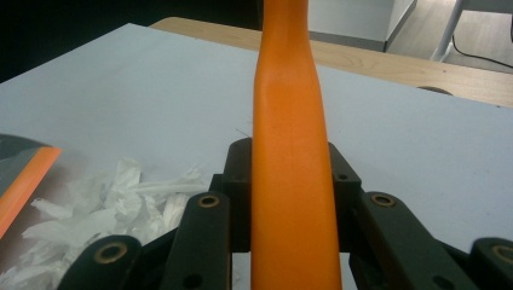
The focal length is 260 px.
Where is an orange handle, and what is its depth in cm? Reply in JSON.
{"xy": [294, 241], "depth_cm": 6.5}
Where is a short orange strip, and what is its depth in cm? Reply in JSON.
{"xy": [15, 197], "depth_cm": 19.5}
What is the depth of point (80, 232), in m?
0.169
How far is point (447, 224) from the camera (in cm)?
17.3
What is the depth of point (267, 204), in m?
0.071
